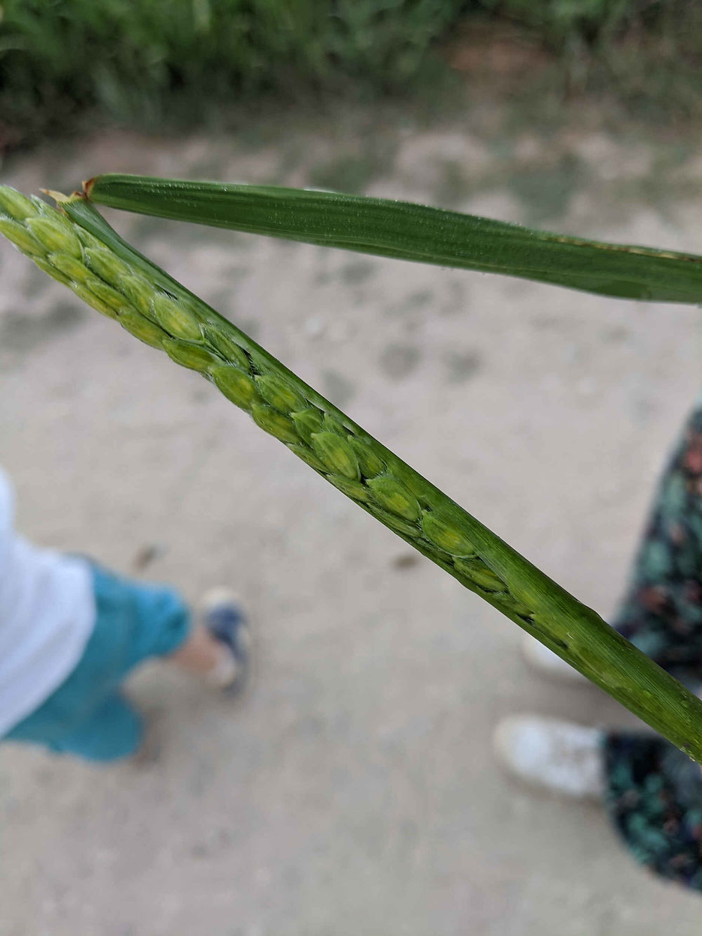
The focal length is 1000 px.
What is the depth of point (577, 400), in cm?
186.5
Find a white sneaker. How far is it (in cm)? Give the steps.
Position in the image: (552, 755)
Endpoints: (495, 732), (604, 775)
Size in the image = sqrt((604 - 495)^2 + (775 - 732)^2) = 117 px
Real size: about 17.0 cm
Distance from the camera = focal length * real size / size in the image = 1000 * 17.0 / 117 = 145.3 cm
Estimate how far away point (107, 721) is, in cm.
147.6
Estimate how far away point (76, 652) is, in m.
1.26
